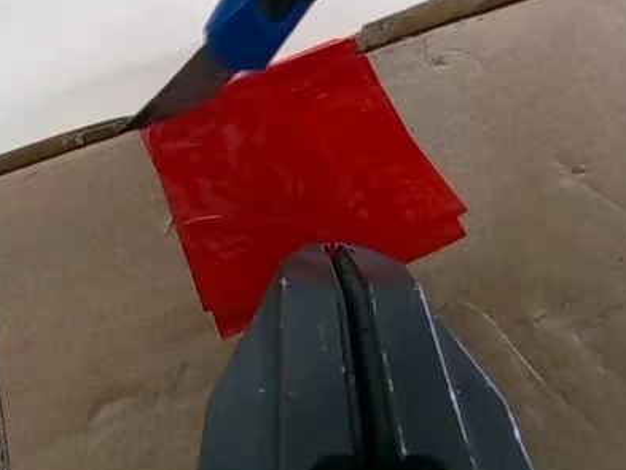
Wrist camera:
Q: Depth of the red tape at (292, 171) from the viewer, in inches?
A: 4.7 inches
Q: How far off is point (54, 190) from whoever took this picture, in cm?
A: 11.8 centimeters
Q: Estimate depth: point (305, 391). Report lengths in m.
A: 0.062 meters
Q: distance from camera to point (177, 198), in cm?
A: 11.6 centimeters
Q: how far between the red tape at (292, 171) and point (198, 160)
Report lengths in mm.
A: 18 millimeters
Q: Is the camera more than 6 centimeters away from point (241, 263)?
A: yes
